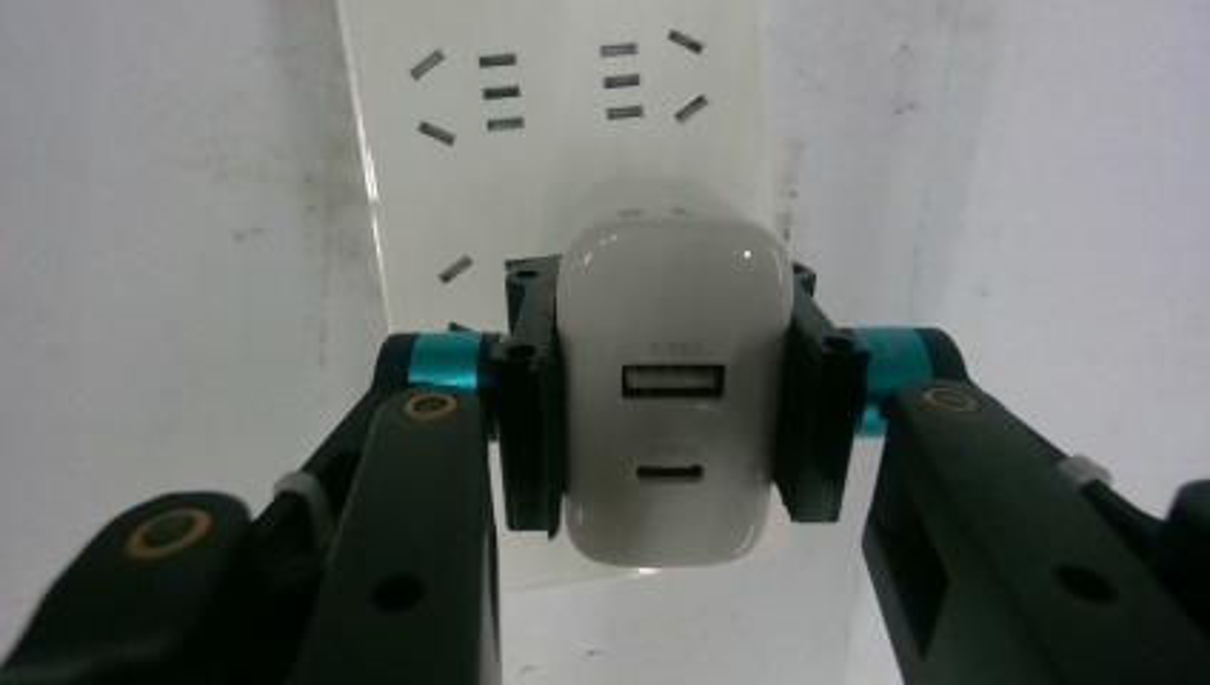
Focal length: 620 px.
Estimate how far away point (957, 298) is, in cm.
17.5
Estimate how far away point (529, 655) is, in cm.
17.9
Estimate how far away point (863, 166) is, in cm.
16.7
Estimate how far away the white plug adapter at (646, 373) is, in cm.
9.0
